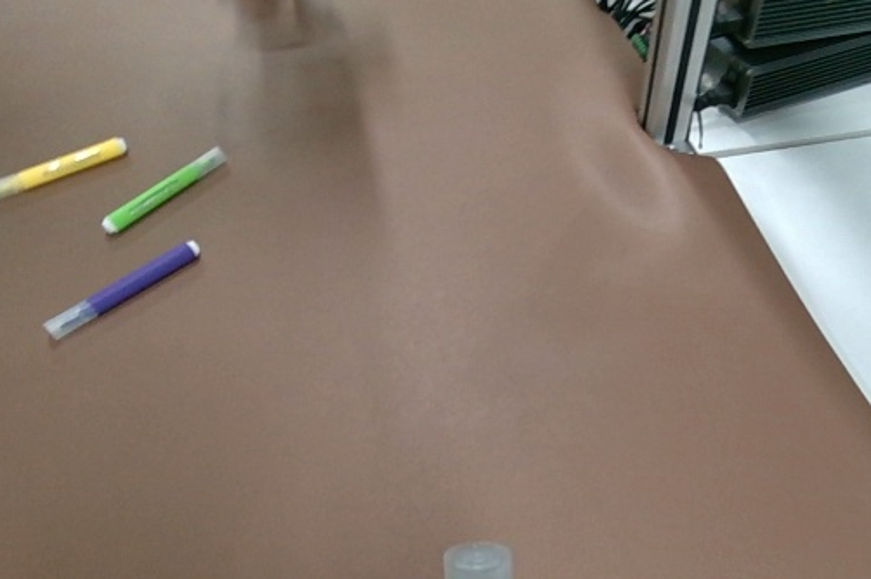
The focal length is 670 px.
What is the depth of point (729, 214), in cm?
60.7
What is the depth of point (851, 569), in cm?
41.7
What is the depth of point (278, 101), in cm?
71.0
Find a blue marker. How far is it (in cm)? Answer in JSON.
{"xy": [186, 252], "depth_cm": 56.6}
